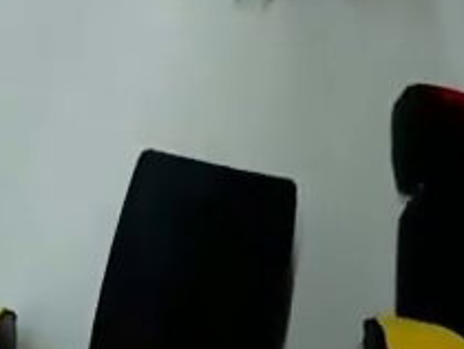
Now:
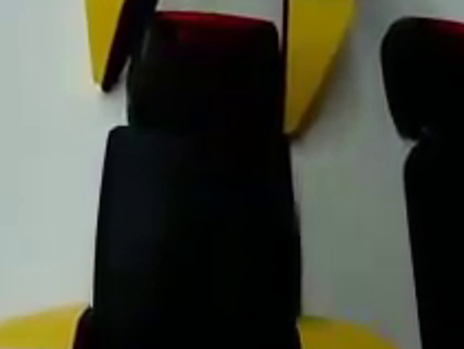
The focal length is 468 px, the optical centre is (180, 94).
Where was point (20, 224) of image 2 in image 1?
[35, 218]
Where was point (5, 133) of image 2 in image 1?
[33, 134]
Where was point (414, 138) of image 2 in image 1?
[410, 193]
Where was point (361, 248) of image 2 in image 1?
[348, 288]
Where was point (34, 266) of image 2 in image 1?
[42, 258]
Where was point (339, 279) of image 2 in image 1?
[324, 313]
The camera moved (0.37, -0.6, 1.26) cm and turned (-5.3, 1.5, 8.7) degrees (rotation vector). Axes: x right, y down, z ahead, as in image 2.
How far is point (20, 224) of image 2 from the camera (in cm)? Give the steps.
Match in image 1: (35, 218)
Lens distortion: too large to triangulate
Estimated depth ≈ 14.1 cm
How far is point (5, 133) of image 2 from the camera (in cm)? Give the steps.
Match in image 1: (33, 134)
Lens distortion: too large to triangulate
Estimated depth ≈ 16.1 cm
